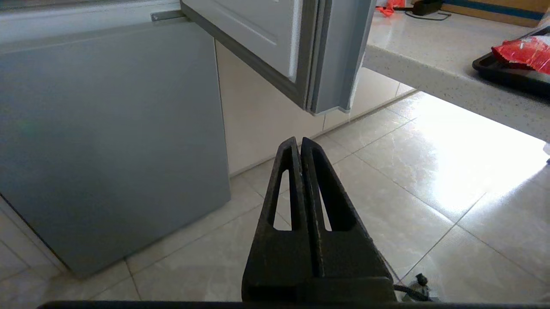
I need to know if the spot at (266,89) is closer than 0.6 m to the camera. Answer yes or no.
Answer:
no
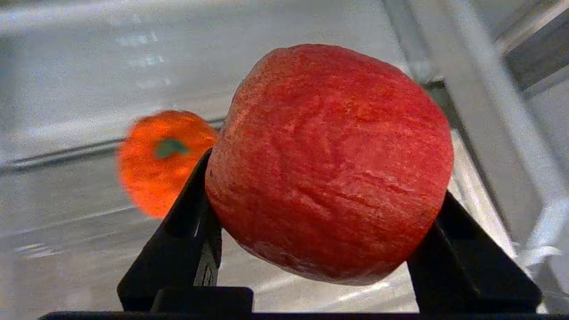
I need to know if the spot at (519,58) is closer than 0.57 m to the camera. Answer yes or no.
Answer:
yes
